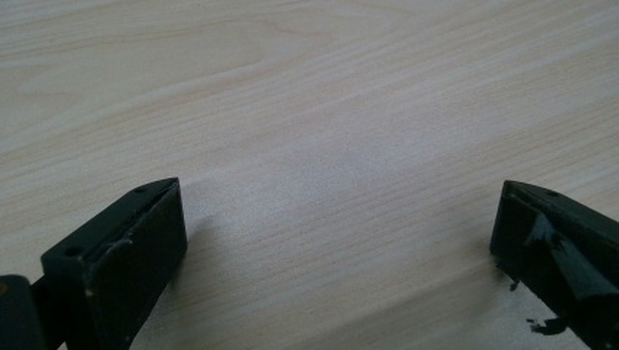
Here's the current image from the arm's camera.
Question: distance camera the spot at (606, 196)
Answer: The camera is 4.1 in from the spot at (606, 196).

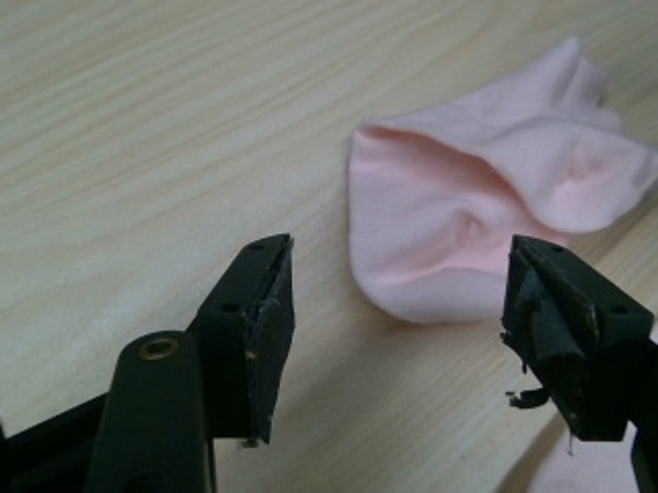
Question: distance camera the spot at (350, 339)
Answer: The camera is 5.5 in from the spot at (350, 339).

